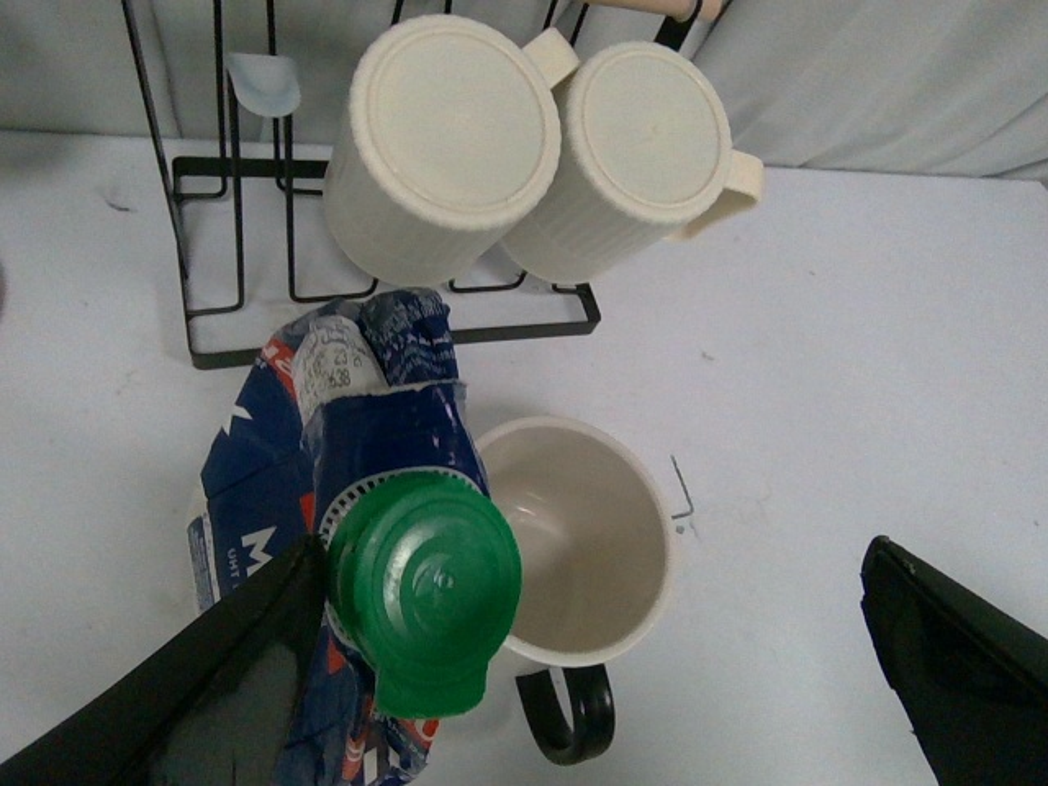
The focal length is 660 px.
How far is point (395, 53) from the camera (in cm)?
21.3
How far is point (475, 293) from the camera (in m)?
0.38
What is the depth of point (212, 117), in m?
0.36
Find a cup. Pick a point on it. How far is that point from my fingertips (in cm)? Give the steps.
Where the fingertips would meet: at (581, 541), depth ≈ 10.2 cm
Cup: at (446, 154), depth ≈ 21.9 cm
Ahead = object depth − fingertip depth = 21.9 − 10.2 = 11.7 cm
Right of the fingertips ≈ -3.5 cm
Down from the fingertips ≈ -10.5 cm
Distance = √(ahead² + right² + down²) = √(11.7² + (-3.5)² + (-10.5)²) = 16.1 cm
